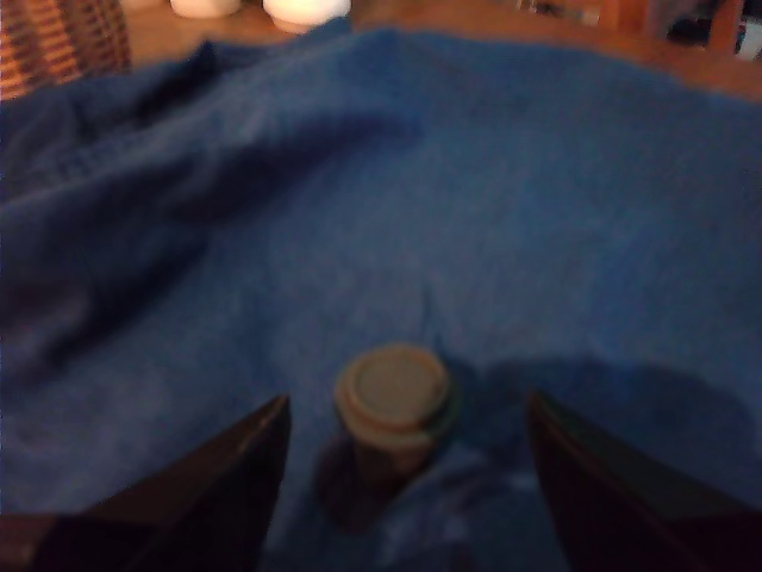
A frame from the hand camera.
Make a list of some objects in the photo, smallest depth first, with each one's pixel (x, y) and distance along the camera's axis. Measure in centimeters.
1. blue cloth: [210, 236], 24.8 cm
2. brown wicker basket: [44, 42], 29.7 cm

